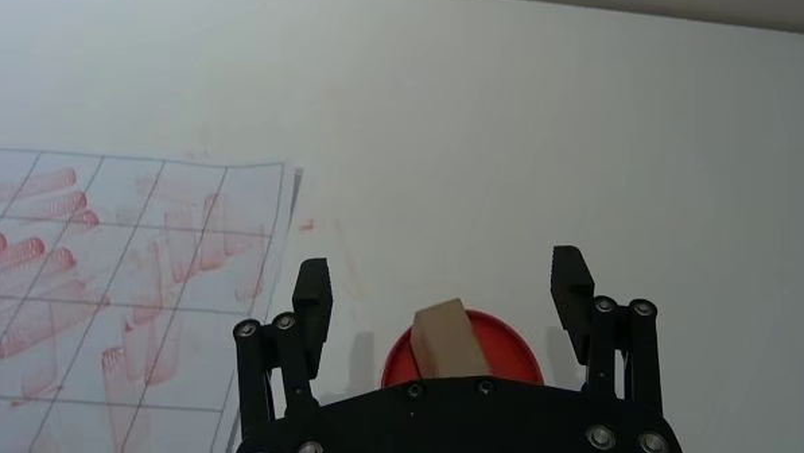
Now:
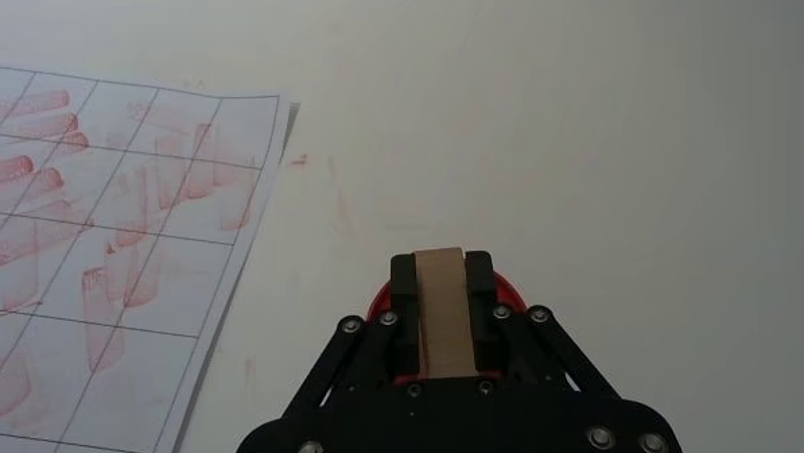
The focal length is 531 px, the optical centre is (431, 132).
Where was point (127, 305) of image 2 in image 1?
[148, 383]
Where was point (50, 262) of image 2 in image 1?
[68, 344]
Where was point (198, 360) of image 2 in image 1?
[224, 434]
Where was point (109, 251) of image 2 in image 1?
[127, 329]
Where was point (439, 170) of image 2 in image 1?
[442, 226]
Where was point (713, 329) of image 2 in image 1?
[710, 363]
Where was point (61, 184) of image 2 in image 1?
[73, 263]
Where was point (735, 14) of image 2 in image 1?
[702, 57]
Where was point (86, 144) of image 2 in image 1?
[96, 222]
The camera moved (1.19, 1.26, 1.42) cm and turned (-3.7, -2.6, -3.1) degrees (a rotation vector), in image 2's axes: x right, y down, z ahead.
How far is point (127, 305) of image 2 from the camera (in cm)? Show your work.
Match in image 1: (148, 383)
Lens distortion: small
With the camera's turn undone = (148, 383) rotated by (3.7, 2.6, 3.1) degrees = (174, 323)
Disparity in x = 174 - 127 = 47 px
Pixels from centre = 174 - 431 = -257 px
Depth = (focal length * move right - pixels from centre * move ahead) / disparity = (531 * 1.19 - (-257) * 1.42) / 47 = (631.89 - (-364.94)) / 47 = 996.83 / 47 = 21.2 cm
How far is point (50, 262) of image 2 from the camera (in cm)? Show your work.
Match in image 1: (68, 344)
Lens distortion: small
With the camera's turn undone = (68, 344) rotated by (3.7, 2.6, 3.1) degrees = (100, 282)
Disparity in x = 100 - 50 = 50 px
Pixels from centre = 100 - 431 = -331 px
Depth = (focal length * move right - pixels from centre * move ahead) / disparity = (531 * 1.19 - (-331) * 1.42) / 50 = (631.89 - (-470.02)) / 50 = 1101.91 / 50 = 22.0 cm
